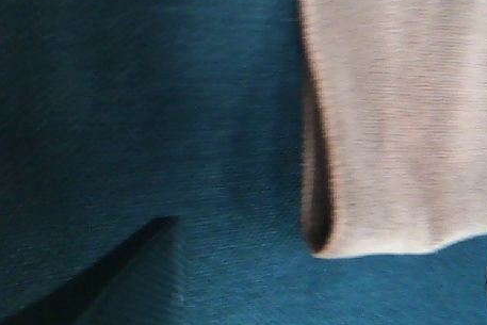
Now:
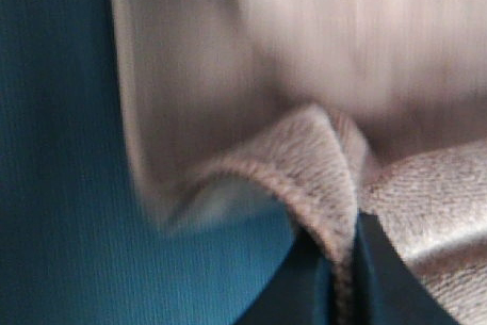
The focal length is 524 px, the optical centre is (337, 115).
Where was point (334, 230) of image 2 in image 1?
moved
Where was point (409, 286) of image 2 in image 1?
on the gripper
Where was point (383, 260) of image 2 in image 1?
on the gripper
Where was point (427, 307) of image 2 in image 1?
on the gripper
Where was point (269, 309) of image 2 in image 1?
on the gripper
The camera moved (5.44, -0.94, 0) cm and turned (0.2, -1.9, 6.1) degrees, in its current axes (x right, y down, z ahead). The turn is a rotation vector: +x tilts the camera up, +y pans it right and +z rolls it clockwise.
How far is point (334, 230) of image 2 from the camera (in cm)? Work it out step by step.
Same point in image 1: it moved, so can't triangulate
Depth ~ 10.5 cm
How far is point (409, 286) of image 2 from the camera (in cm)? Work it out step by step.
Same point in image 1: it moves with the camera, so can't triangulate
Depth ~ 8.7 cm
